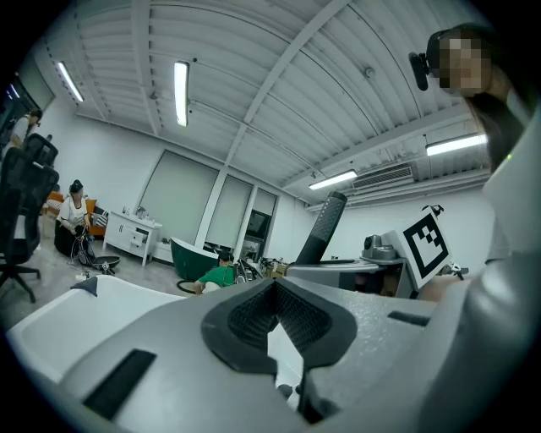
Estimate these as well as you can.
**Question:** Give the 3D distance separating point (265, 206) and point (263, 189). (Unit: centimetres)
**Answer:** ~54 centimetres.

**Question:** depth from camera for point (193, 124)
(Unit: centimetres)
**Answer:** ~208 centimetres.

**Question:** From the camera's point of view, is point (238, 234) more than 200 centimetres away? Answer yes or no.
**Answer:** Yes.

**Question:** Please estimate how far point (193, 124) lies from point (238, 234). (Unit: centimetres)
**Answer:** ~281 centimetres.

